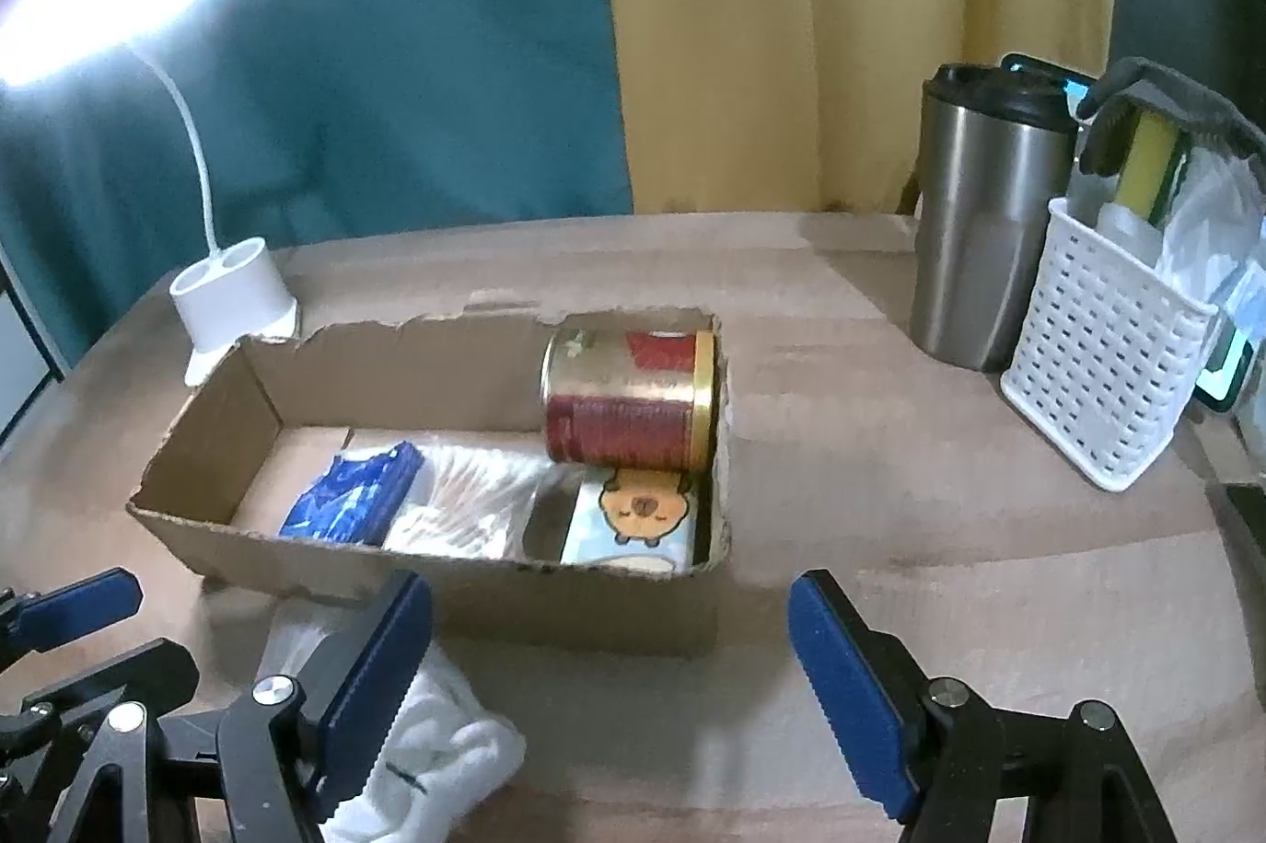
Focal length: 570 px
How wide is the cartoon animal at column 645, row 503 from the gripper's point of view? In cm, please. Somewhere near 3.3 cm.
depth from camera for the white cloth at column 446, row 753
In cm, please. Depth: 14.2 cm.
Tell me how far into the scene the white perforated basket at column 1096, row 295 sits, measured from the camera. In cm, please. Depth: 18.4 cm.
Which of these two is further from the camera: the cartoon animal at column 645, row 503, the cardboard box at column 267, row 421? The cardboard box, by depth.
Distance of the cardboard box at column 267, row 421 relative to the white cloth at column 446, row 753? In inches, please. Looks like 9.2 in.
